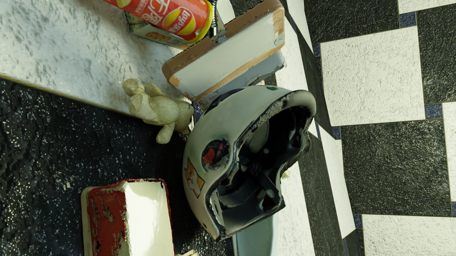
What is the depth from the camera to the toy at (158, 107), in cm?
49.2
